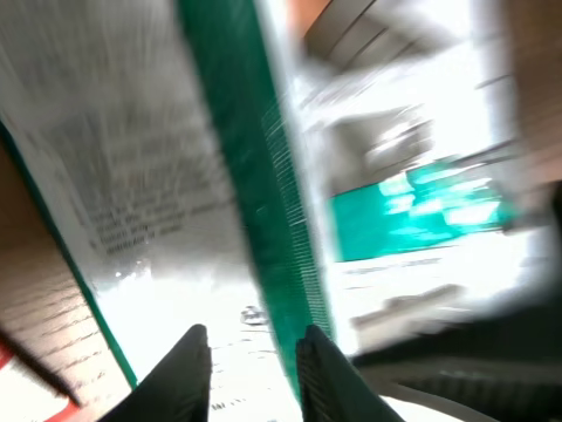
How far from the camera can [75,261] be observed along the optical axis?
4.32 inches

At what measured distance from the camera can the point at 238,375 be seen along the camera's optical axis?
0.485 feet

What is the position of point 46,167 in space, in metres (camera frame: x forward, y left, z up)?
(0.101, 0.066, 0.012)

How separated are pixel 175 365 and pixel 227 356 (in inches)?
3.06

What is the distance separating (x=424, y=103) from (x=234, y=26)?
8.6cm

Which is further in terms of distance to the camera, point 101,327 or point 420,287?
point 420,287

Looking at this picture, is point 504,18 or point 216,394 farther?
point 504,18

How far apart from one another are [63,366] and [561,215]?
0.543 feet

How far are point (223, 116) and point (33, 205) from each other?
0.062 metres

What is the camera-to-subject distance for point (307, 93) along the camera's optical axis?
0.134 metres

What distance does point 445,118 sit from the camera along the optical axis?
16.8 centimetres

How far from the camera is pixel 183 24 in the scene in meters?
0.111

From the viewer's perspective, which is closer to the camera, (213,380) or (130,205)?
(130,205)

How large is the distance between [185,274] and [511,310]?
0.328 ft

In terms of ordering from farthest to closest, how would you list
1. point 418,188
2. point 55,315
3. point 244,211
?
1. point 418,188
2. point 244,211
3. point 55,315

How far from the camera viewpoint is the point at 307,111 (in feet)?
0.444

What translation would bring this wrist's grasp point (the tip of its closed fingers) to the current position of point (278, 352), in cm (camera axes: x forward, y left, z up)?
(5.9, -0.7, -2.3)

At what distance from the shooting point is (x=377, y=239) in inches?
6.08

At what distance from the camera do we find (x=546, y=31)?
0.196 m

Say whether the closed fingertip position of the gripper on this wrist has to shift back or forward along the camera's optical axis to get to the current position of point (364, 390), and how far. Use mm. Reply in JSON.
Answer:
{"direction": "back", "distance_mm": 31}

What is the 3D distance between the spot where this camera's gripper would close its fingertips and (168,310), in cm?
4.5

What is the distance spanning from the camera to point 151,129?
0.113 metres

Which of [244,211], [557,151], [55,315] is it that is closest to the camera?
[55,315]

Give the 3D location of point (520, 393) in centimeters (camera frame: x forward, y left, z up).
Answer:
(12.8, -7.7, -5.9)

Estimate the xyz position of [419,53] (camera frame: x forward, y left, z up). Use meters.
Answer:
(0.156, -0.055, 0.063)

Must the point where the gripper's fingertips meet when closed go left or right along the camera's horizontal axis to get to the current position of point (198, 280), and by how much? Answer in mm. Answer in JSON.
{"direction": "left", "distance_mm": 20}

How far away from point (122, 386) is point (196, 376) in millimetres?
62
